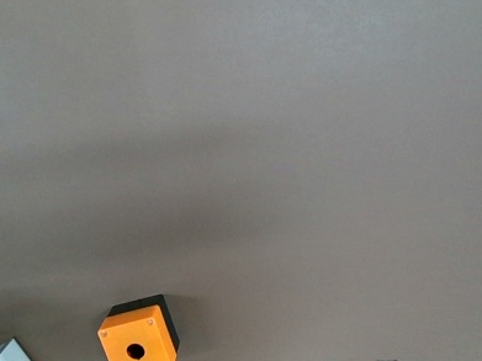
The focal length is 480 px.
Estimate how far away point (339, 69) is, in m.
0.558
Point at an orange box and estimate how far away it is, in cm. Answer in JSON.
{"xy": [138, 338], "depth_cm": 57.3}
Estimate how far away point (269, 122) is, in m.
0.572
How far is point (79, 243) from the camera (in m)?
0.604
